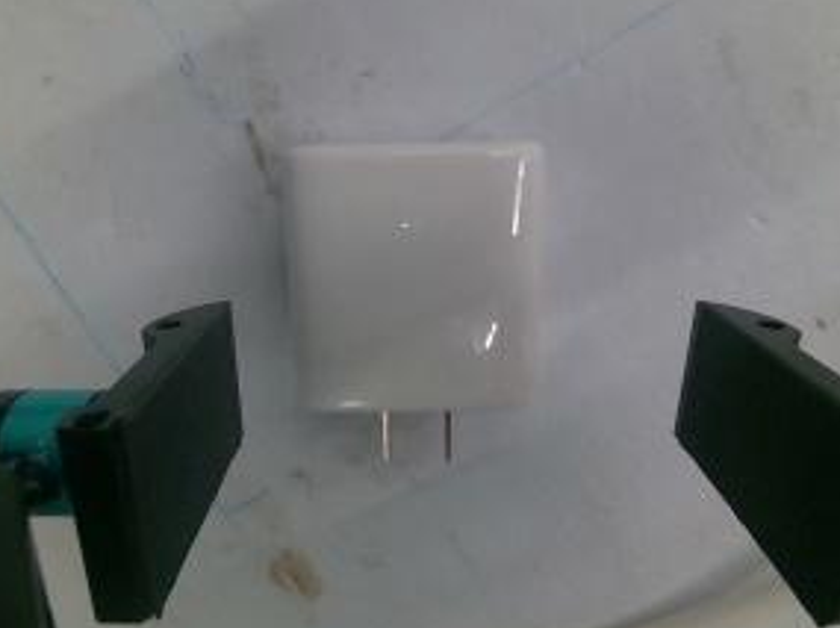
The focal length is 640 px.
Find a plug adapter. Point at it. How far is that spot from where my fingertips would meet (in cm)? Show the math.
Where the fingertips would meet: pixel (458, 378), depth: about 11.4 cm
Plug adapter: pixel (414, 216), depth: about 10.9 cm
Forward = object depth - fingertip depth = 10.9 - 11.4 = -0.5 cm
Right of the fingertips: about -0.8 cm
Down from the fingertips: about -2.8 cm
Distance = sqrt(forward^2 + right^2 + down^2) = sqrt((-0.5)^2 + (-0.8)^2 + (-2.8)^2) = 3.0 cm
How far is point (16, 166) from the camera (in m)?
0.135
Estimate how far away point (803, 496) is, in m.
0.079
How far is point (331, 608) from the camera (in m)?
0.162
